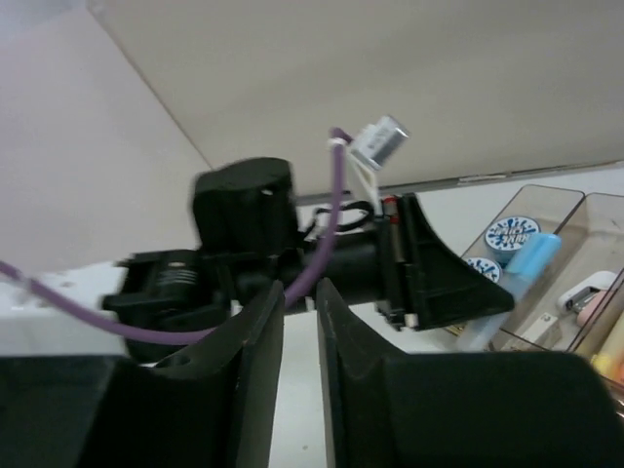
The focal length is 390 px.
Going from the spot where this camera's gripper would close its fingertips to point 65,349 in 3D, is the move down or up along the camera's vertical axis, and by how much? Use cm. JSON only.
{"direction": "down", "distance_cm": 5.8}

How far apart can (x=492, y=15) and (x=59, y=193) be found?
0.802 meters

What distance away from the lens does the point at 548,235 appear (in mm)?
301

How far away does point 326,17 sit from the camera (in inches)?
24.43

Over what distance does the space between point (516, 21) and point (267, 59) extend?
16.46 inches

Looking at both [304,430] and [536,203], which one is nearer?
[304,430]

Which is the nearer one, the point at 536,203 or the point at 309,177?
the point at 536,203

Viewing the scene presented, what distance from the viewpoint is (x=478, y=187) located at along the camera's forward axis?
0.669 meters

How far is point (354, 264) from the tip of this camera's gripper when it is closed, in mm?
133

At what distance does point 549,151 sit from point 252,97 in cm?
56.4

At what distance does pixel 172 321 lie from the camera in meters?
0.257

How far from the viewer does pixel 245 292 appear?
0.273m

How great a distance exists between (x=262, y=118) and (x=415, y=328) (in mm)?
671

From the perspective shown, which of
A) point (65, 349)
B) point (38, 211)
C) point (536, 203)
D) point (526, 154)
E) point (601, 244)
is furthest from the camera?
point (38, 211)

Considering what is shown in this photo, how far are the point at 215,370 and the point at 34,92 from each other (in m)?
0.876

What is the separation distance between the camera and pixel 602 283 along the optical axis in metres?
0.402

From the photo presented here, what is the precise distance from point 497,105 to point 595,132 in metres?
0.144

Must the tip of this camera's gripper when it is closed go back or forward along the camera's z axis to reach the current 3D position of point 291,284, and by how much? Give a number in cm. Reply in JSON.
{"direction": "forward", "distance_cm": 12.5}

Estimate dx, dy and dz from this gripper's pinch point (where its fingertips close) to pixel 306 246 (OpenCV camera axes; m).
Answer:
(0.000, -0.013, 0.131)

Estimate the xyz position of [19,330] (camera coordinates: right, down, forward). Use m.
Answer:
(-0.193, 0.061, 0.250)

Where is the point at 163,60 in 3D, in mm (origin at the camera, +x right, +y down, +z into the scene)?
(-328, -383, 831)

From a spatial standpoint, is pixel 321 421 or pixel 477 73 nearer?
pixel 321 421

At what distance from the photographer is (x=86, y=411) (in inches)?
1.20

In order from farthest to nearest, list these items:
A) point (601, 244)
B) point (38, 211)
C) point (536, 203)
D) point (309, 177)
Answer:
point (309, 177)
point (38, 211)
point (536, 203)
point (601, 244)

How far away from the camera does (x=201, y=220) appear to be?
0.822 ft

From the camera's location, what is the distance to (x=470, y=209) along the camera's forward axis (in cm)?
63.7

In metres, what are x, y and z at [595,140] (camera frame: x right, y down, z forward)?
(0.429, -0.146, 0.580)
